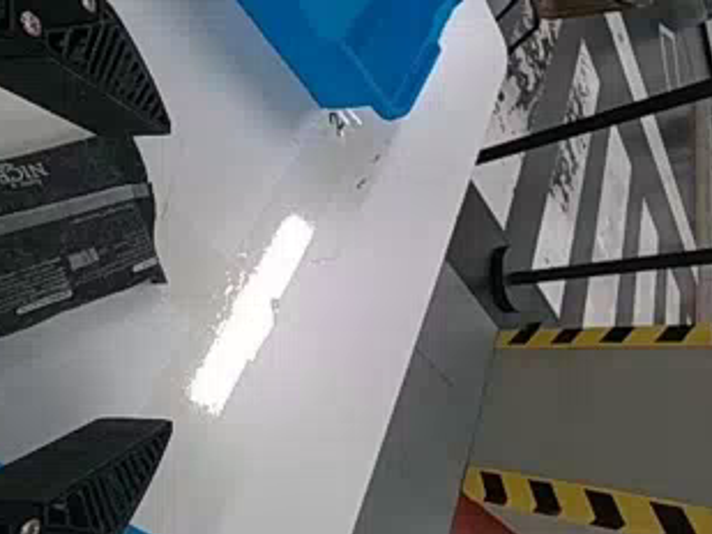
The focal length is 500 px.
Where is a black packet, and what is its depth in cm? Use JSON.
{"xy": [44, 212], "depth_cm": 22.6}
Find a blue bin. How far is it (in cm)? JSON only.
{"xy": [360, 31], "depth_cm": 46.4}
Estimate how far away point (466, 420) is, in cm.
193.5
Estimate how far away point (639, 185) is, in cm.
440.9
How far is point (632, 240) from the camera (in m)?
4.007
